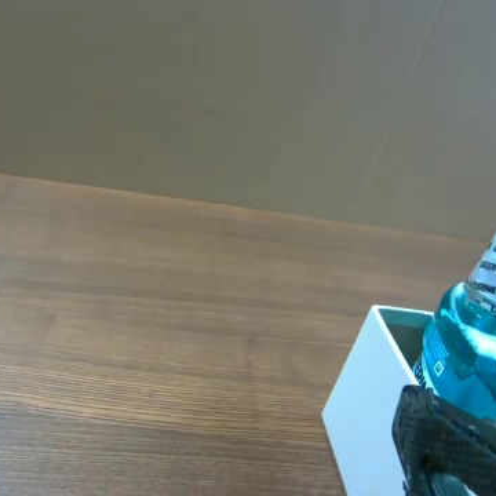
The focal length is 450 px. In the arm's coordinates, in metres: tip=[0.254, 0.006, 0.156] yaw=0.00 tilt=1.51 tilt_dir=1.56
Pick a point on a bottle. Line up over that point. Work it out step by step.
Bottle: at (492, 338)
Going straight down, the gripper lands: below the picture
Error right in the picture ≈ 0.148 m
Error up in the picture ≈ 0.090 m
Picture right, in the arm's axes = (cos(yaw), sin(yaw)) = (cos(0.00), sin(0.00)) = (1.000, 0.000)
Picture up, in the arm's axes = (-sin(yaw), cos(yaw)) = (0.000, 1.000)
Move = error right · picture right + error up · picture up = 0.148 · (1.000, 0.000) + 0.090 · (0.000, 1.000) = (0.148, 0.090) m
Target = tip + move = (0.254, 0.006) + (0.148, 0.090) = (0.402, 0.096) m
Length of the move = √(0.148² + 0.090²) = 0.173 m
Lined up already (within 0.02 m)? 0.173 ≥ 0.02, so no
